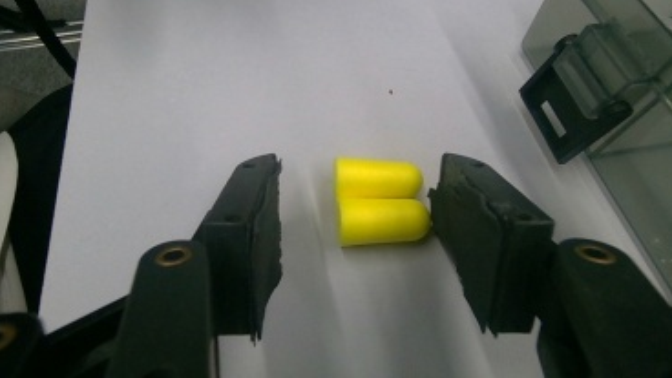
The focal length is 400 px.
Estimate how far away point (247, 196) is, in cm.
7.4
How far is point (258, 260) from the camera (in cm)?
6.8
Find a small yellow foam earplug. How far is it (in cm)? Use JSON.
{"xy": [369, 179], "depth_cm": 10.4}
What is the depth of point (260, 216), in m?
0.071
